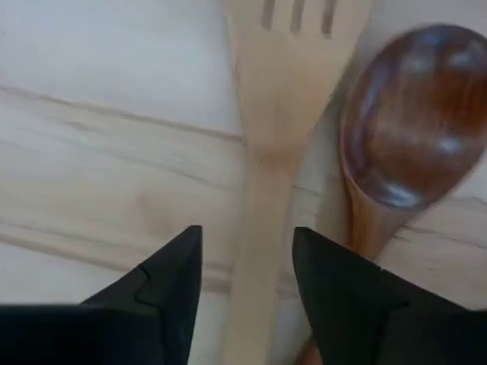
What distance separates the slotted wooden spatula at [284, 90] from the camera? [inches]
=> 5.6
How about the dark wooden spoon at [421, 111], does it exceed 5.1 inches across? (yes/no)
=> No
